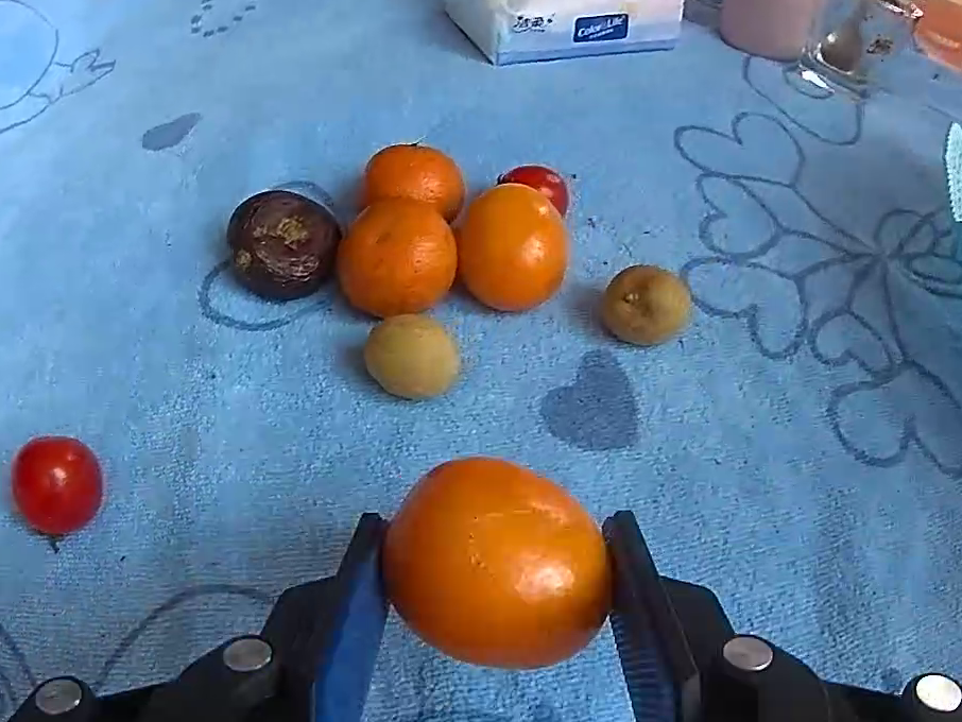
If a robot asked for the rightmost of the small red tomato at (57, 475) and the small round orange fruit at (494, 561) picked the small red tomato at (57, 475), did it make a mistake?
Yes.

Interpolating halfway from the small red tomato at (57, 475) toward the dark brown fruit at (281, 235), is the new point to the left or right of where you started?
Right.

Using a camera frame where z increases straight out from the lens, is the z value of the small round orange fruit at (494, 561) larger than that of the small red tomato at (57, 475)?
No.

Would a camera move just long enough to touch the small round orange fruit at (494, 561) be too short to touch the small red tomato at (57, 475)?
Yes.

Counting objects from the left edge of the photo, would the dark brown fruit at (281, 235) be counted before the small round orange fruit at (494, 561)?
Yes.

